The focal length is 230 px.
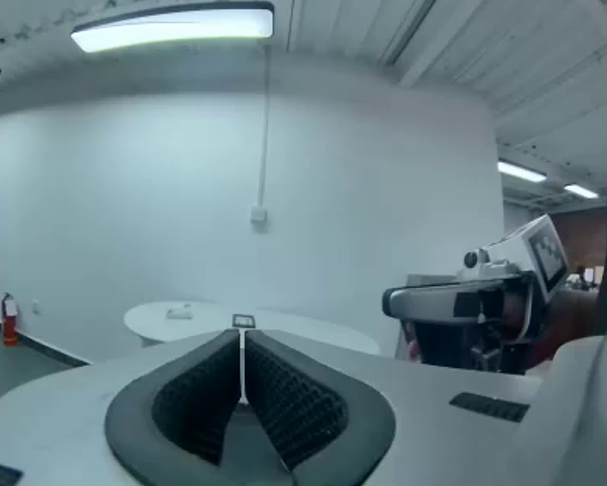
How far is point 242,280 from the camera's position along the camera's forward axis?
1374 mm

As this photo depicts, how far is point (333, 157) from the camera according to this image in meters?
1.477

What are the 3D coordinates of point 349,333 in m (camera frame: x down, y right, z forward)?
(0.467, 0.247, 1.228)

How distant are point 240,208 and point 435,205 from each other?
133.9cm

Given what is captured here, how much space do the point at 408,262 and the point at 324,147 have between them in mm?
925

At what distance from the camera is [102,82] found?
1.124 meters

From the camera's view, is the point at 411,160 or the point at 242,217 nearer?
the point at 242,217

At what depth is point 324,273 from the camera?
147.2 cm

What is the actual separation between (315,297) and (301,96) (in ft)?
4.334

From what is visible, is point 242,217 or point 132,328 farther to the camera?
point 242,217

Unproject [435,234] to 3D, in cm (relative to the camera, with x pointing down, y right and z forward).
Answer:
(-4.5, 92.6, 162.9)

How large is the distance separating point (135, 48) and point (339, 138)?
1.682 meters

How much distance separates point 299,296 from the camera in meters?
1.444

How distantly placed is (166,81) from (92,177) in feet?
2.945

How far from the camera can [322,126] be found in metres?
1.462

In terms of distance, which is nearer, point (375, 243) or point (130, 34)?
point (130, 34)

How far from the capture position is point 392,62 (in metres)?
1.545

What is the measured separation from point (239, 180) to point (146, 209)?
0.636m

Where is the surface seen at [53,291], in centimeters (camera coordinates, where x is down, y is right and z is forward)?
(43.1, -177.7, 109.1)

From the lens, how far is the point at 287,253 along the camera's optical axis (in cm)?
142.5

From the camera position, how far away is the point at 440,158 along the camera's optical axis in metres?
1.641
